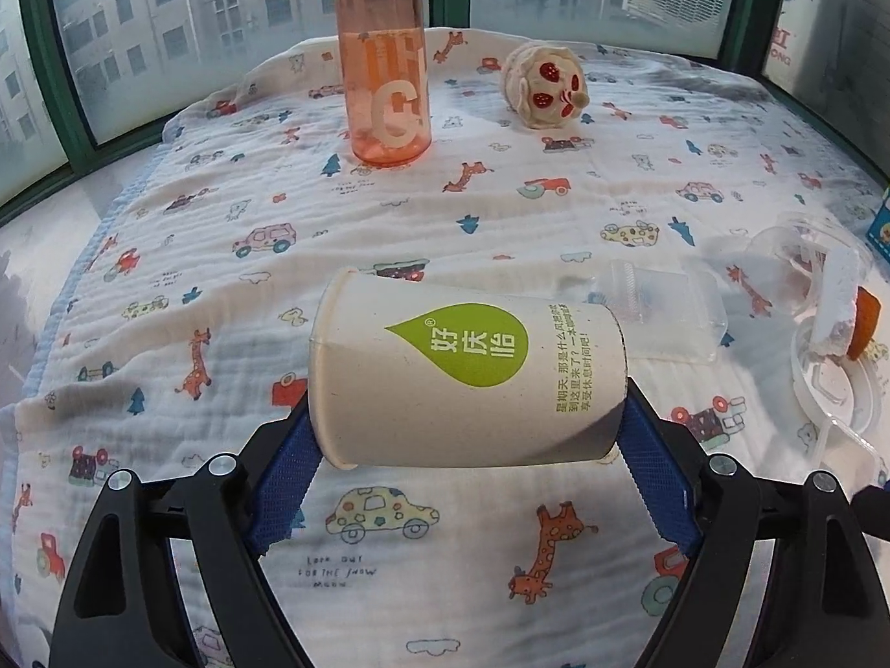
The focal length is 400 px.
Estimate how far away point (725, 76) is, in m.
0.57
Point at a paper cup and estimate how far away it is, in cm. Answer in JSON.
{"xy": [418, 373], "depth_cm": 9.4}
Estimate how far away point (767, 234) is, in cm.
28.2
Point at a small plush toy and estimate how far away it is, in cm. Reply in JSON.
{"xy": [541, 78], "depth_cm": 33.9}
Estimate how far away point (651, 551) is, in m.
0.14
